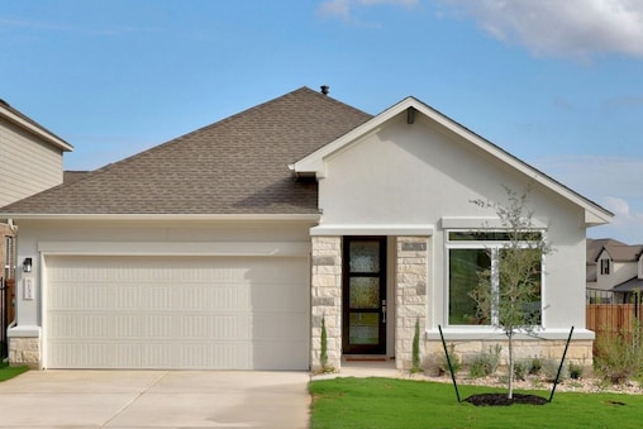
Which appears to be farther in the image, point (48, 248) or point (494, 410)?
point (48, 248)

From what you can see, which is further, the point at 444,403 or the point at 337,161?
the point at 337,161

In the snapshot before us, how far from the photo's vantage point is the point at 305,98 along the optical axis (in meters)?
21.7

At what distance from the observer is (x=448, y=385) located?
15.0 metres

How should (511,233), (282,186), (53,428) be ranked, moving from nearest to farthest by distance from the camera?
(53,428) < (511,233) < (282,186)

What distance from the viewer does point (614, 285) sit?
7485 centimetres

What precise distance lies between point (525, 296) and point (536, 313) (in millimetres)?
2506

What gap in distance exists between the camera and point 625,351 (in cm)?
1589

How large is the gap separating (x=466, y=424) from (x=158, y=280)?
320 inches

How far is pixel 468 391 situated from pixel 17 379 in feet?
26.7

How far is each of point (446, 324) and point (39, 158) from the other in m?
18.0

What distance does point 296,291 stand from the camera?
17.3m

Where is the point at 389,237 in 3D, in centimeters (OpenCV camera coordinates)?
(140, 47, 1834)

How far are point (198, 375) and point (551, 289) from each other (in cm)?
698

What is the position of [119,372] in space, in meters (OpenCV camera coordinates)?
(-3.90, 3.06, 17.00)

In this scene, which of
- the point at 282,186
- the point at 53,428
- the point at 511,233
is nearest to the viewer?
the point at 53,428

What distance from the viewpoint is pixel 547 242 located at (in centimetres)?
1707

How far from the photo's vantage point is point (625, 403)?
525 inches

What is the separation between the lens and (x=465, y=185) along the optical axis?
17.1 meters

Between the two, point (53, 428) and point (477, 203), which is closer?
point (53, 428)

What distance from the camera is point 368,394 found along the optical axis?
13710 mm

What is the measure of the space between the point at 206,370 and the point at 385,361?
3628mm

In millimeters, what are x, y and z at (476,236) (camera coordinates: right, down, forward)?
(2989, 415, 17055)
